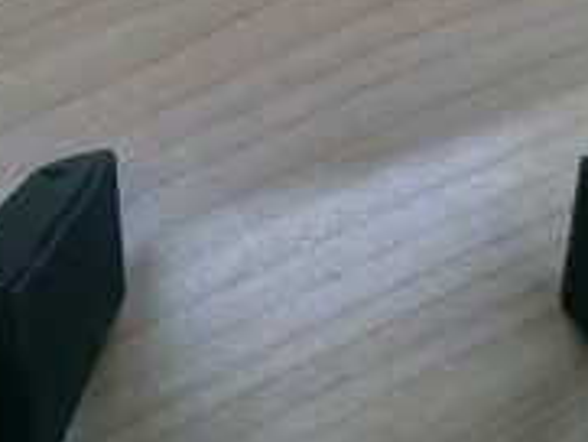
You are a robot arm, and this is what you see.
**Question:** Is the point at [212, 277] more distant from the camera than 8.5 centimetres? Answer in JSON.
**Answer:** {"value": true}

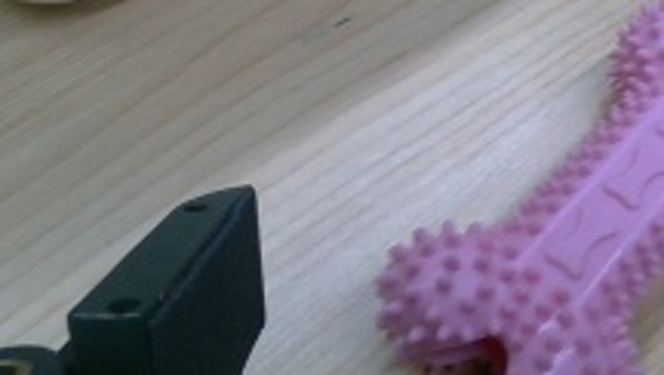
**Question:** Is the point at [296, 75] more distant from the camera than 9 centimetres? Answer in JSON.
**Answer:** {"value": true}

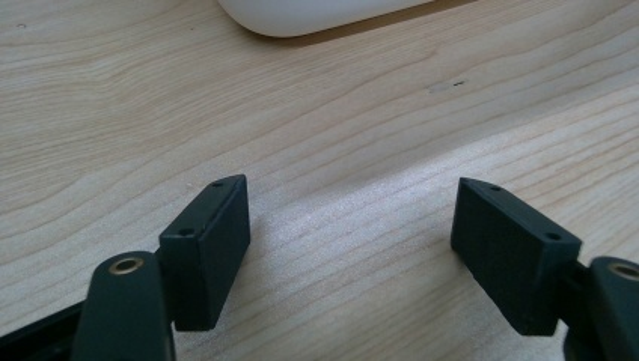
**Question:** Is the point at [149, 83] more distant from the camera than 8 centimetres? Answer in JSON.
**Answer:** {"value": true}

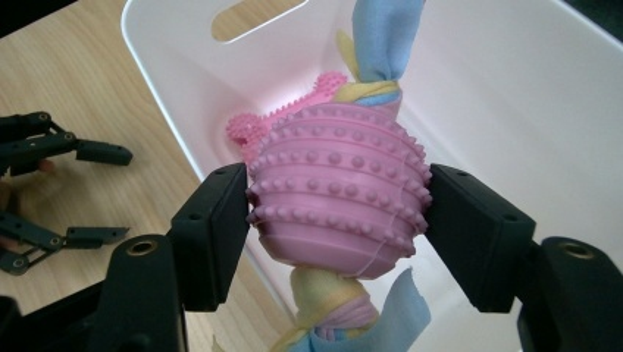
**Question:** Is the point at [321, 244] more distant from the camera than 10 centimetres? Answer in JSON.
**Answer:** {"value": false}

